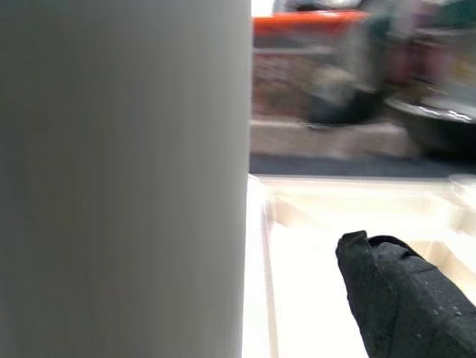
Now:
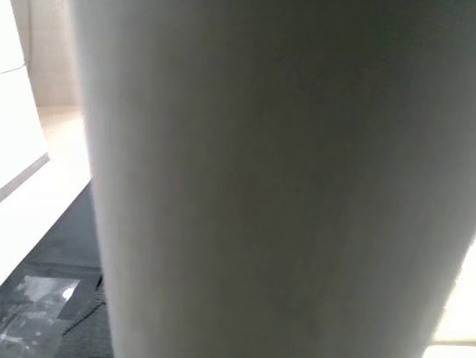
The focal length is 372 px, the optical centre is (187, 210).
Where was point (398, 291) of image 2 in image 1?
out of view
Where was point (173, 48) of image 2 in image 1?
out of view
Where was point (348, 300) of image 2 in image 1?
out of view
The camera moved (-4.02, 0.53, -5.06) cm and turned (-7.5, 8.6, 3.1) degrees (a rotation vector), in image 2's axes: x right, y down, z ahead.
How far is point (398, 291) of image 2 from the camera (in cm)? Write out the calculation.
Same point in image 1: out of view, so can't triangulate
Depth by eye ≈ 5.1 cm
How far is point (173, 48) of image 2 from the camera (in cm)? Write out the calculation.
Same point in image 1: out of view, so can't triangulate
Depth by eye ≈ 4.2 cm
